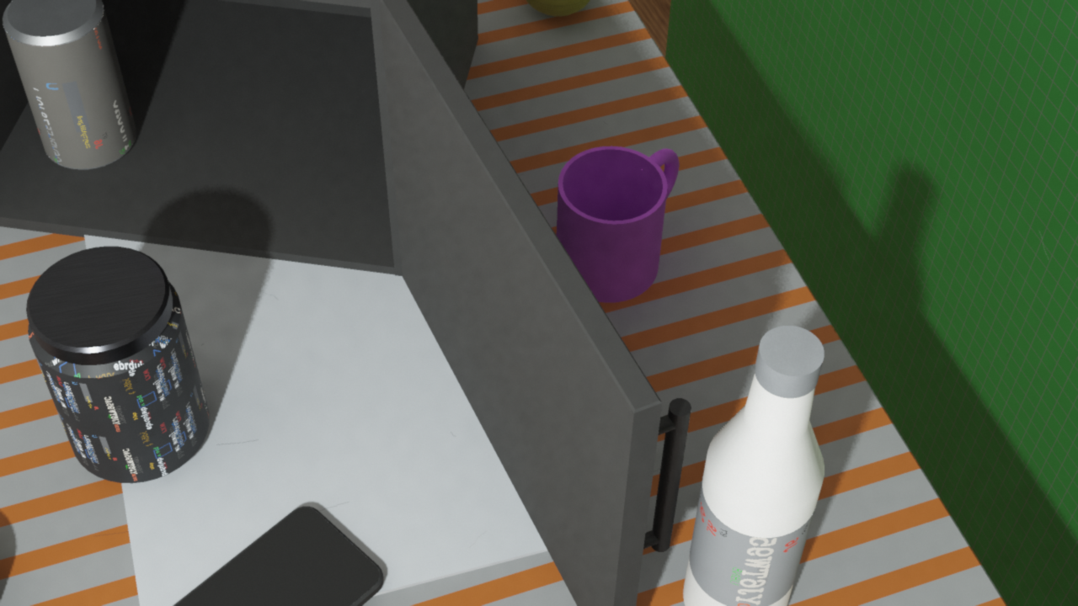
Which is closest to the camera between the bottle at (760,482) and the can at (72,80)?
the bottle
I want to know how far the mug at (615,195) is from the camera. Report lengths in mm.
1027 mm
If you stretched a string from the can at (72,80) straight to the jar at (118,363), how long would it be (mm)?
270 mm
